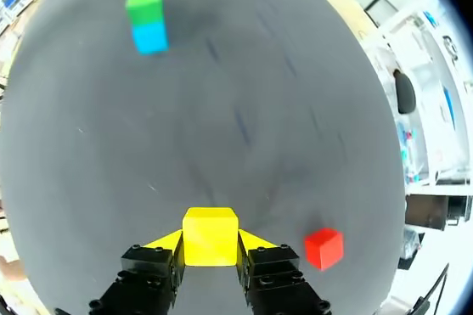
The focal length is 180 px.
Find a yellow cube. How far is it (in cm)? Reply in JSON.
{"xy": [210, 227], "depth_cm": 9.3}
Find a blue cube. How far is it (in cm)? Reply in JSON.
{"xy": [149, 36], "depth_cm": 13.3}
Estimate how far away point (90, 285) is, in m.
0.140
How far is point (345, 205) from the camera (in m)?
0.169
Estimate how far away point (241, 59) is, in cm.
16.3
